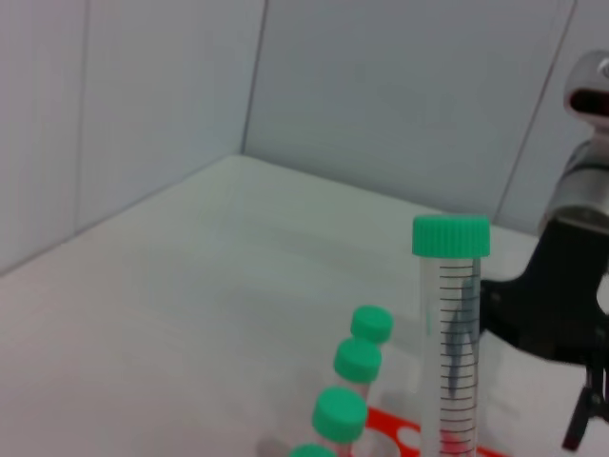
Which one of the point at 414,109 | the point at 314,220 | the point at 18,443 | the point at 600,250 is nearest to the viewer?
the point at 18,443

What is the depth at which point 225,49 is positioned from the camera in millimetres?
700

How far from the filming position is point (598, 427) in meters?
0.443

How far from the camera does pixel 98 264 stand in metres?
0.507

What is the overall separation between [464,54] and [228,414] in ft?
1.857

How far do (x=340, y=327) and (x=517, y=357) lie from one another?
0.520ft

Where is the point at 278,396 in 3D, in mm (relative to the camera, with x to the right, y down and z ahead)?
(-14, 115, 403)

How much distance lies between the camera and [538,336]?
13.97 inches

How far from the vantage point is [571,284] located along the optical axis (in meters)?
0.361

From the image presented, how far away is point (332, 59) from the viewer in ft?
2.574

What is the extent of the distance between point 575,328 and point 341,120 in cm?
52.1

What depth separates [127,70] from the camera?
527 mm

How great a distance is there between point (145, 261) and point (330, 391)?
333 mm

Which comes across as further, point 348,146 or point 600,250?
point 348,146

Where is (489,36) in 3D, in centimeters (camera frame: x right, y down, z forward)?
(24.0, -24.3, 73.2)

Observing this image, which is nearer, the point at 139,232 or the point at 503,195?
the point at 139,232

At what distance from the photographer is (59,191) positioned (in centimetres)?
49.6

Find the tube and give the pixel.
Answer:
(452,333)
